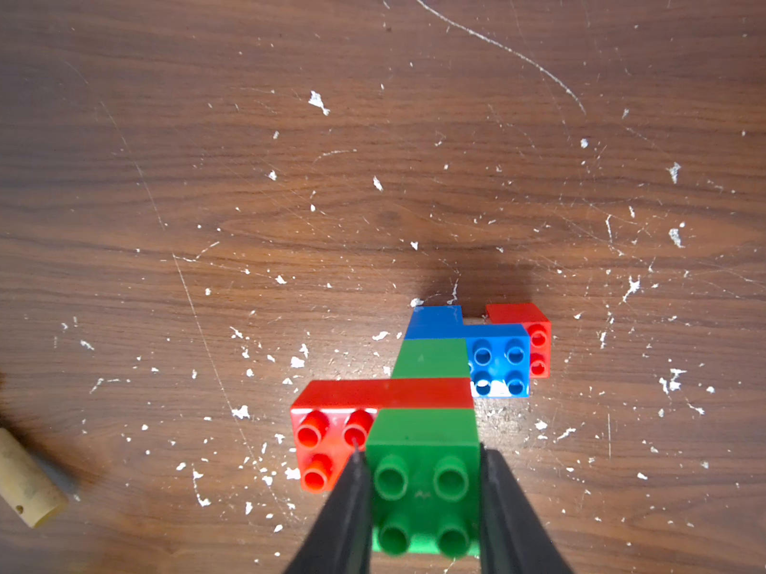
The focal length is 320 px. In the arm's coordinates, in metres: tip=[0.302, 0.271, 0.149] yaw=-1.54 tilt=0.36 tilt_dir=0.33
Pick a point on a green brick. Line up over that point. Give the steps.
Green brick: pixel (427, 357)
Where the gripper would land: (418, 473)
Error right in the image ≈ -0.001 m
Error up in the image ≈ 0.018 m
Image right, in the arm's axes = (cos(yaw), sin(yaw)) = (cos(-1.54), sin(-1.54)) = (0.031, -1.000)
Image up, in the arm's axes = (-sin(yaw), cos(yaw)) = (1.000, 0.031)
Move = error right · image right + error up · image up = -0.001 · (0.031, -1.000) + 0.018 · (1.000, 0.031) = (0.018, 0.002) m
Target = tip + move = (0.302, 0.271) + (0.018, 0.002) = (0.320, 0.273) m
Distance to move = √(0.018² + 0.002²) = 0.018 m
Lined up to begin with (within 0.02 m)? 0.018 < 0.02, so yes
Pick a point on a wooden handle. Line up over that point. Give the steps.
Wooden handle: pixel (38, 489)
Where the gripper would land: (418, 473)
Error right in the image ≈ -0.308 m
Error up in the image ≈ -0.112 m
Image right, in the arm's axes = (cos(yaw), sin(yaw)) = (cos(-1.54), sin(-1.54)) = (0.031, -1.000)
Image up, in the arm's axes = (-sin(yaw), cos(yaw)) = (1.000, 0.031)
Move = error right · image right + error up · image up = -0.308 · (0.031, -1.000) + (-0.112) · (1.000, 0.031) = (-0.122, 0.305) m
Target = tip + move = (0.302, 0.271) + (-0.122, 0.305) = (0.180, 0.576) m
Distance to move = √((-0.122)² + 0.305²) = 0.328 m
Lined up to begin with (within 0.02 m)? 0.328 ≥ 0.02, so no
